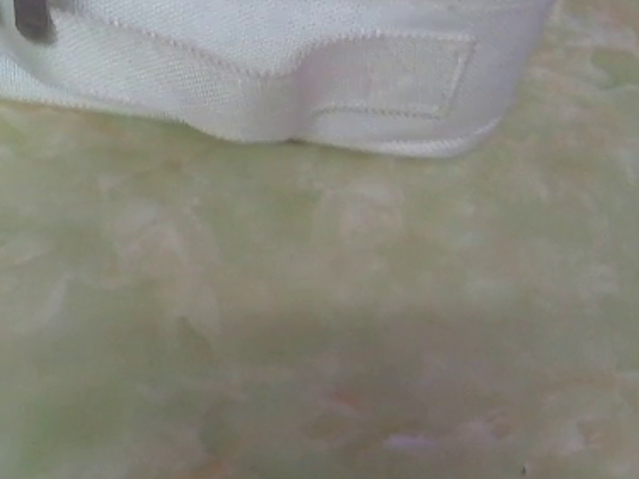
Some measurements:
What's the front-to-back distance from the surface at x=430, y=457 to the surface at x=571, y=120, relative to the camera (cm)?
About 9.2 cm
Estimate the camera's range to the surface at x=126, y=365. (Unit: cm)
About 20.0 cm
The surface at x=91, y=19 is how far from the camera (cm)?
About 20.0 cm
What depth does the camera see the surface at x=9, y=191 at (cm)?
About 23.0 cm
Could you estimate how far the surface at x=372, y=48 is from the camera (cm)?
About 21.2 cm
